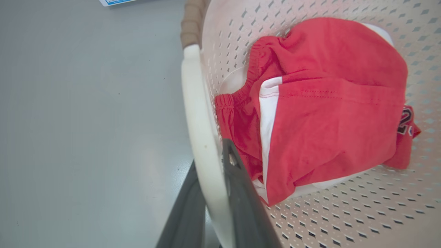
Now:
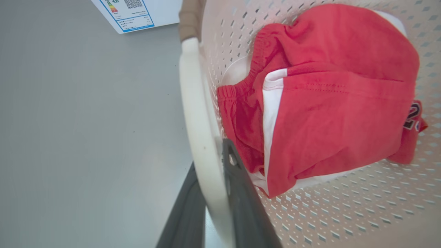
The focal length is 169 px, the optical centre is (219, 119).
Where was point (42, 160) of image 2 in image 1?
[93, 93]
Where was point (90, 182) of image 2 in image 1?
[121, 107]
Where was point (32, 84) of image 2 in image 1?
[92, 51]
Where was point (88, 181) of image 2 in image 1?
[120, 106]
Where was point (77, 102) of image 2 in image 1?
[118, 62]
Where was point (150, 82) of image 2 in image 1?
[160, 54]
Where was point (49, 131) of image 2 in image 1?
[99, 77]
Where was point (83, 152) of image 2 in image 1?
[119, 89]
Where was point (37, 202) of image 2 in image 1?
[85, 118]
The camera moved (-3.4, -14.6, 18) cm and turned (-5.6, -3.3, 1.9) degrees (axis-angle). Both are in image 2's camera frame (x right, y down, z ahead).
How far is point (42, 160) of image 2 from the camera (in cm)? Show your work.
Match in image 1: (93, 93)
Lens distortion: too large to triangulate
Estimated depth: about 22.0 cm
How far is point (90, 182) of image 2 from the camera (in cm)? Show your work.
Match in image 1: (121, 107)
Lens distortion: small
With the camera's turn undone = (121, 107) rotated by (5.6, 3.3, -1.9) degrees = (132, 94)
Shift in y = 94 - 182 = -88 px
Pixels from centre = 94 - 119 = -25 px
Depth = (focal length * move down - pixels from centre * move ahead) / shift = (169 * (-14.6) - (-25) * 18) / (-88) = (-2467.4 - (-450)) / (-88) = -2017.4 / (-88) = 22.9 cm
